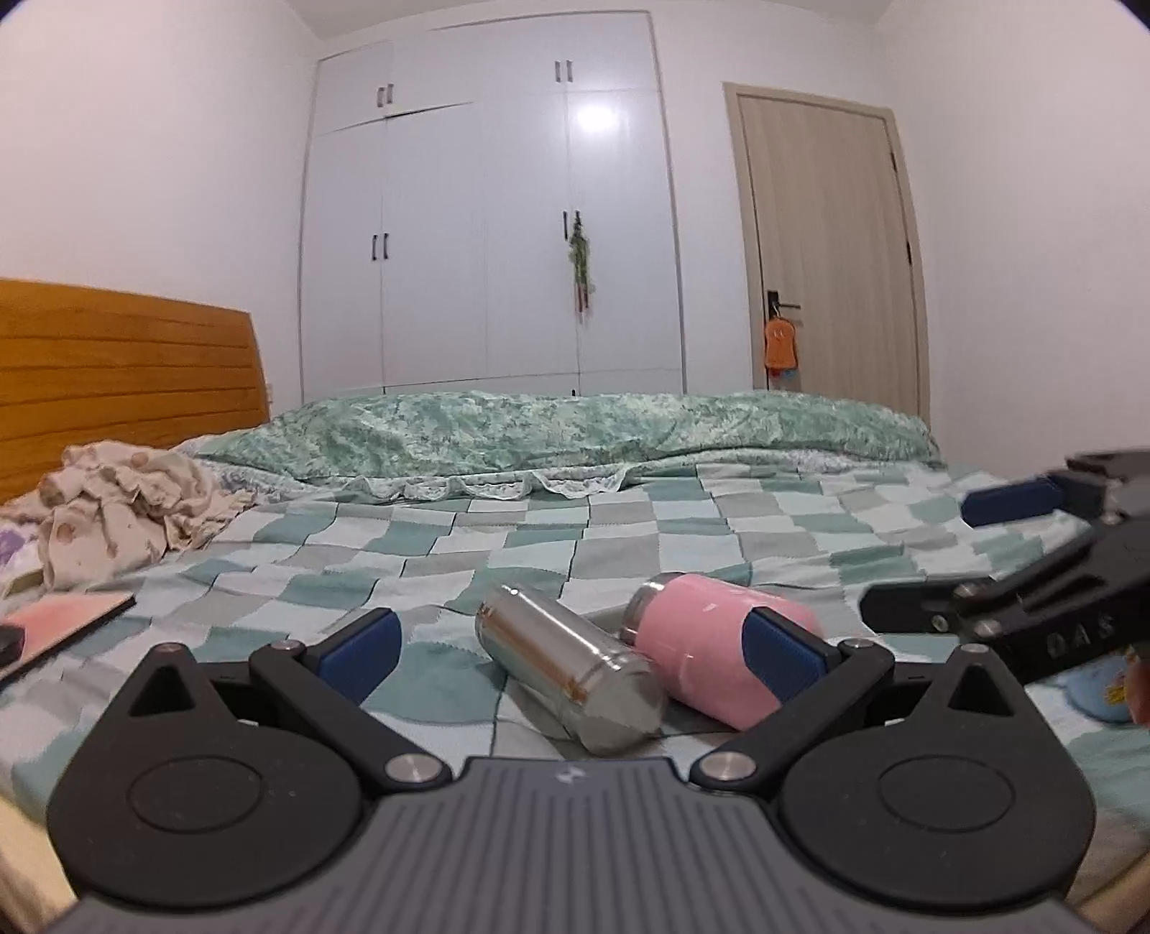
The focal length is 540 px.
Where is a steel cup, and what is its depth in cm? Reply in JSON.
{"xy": [568, 665], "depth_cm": 28.0}
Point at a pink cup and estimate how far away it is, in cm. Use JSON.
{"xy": [709, 651], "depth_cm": 27.8}
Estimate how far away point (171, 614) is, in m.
0.42
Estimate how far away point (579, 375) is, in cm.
216.9
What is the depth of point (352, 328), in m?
2.19
